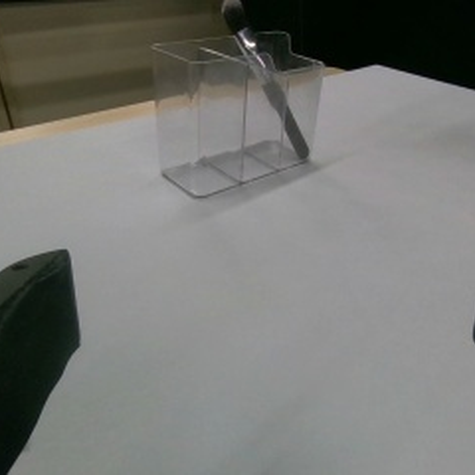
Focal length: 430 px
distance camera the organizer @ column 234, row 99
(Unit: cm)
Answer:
Roughly 30.1 centimetres from the viewpoint.
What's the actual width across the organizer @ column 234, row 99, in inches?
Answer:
I'd put it at 5.2 inches.
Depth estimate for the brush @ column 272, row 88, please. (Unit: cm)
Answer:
It's about 31.7 centimetres away.
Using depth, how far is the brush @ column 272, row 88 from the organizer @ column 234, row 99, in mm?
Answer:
Somewhere around 35 millimetres.
